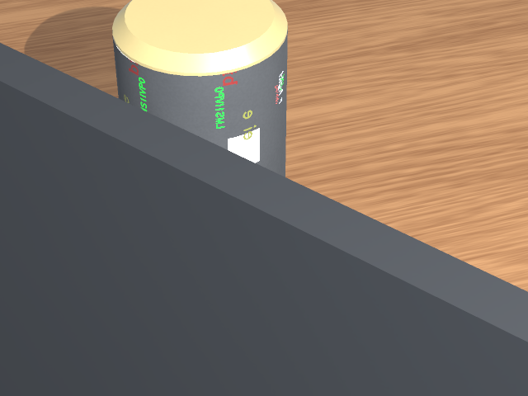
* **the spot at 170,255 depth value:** 24.3 cm.
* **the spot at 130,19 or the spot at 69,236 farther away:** The spot at 130,19.
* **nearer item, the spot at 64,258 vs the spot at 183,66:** The spot at 64,258.
